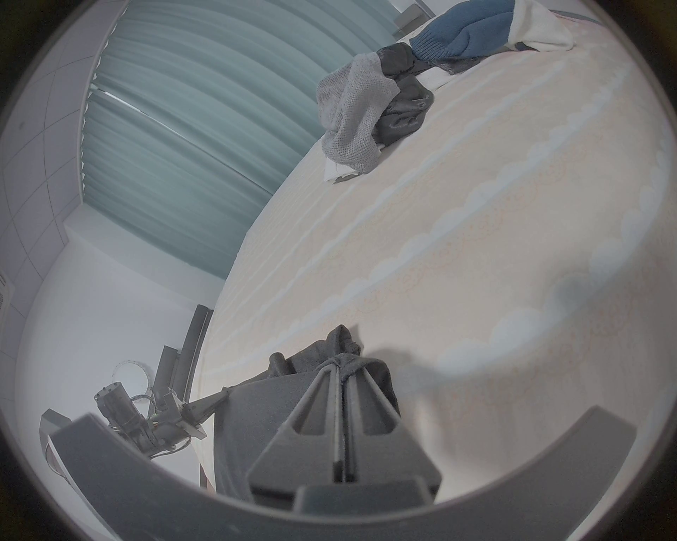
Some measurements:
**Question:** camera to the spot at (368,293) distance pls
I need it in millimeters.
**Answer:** 134 mm

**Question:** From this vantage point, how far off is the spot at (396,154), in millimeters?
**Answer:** 192 mm

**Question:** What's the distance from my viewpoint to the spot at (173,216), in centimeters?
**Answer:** 148.3 cm

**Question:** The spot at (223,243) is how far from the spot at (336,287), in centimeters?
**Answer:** 215.0 cm

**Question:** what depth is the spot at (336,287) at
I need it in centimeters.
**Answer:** 16.5 cm

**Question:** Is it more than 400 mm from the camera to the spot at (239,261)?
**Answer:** yes

